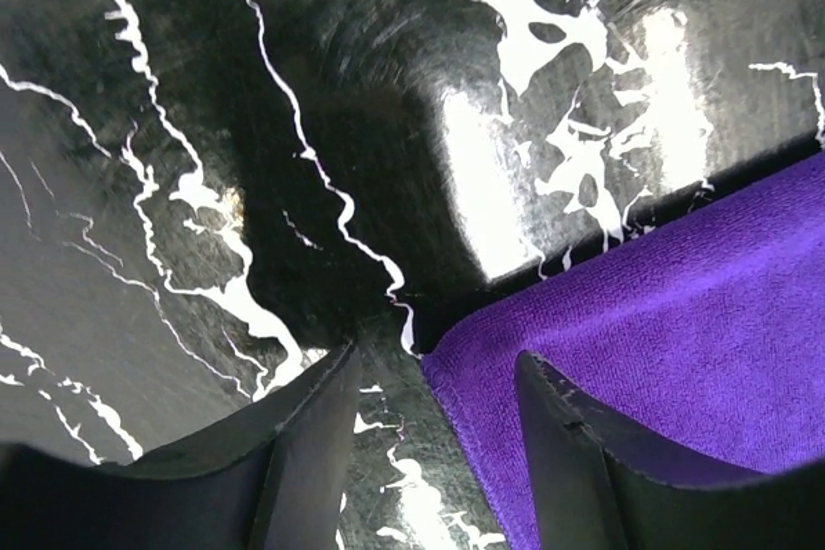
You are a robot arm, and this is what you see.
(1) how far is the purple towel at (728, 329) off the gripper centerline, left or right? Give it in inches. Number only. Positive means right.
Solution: 3.6
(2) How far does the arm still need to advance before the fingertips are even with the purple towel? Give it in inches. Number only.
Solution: 0.7
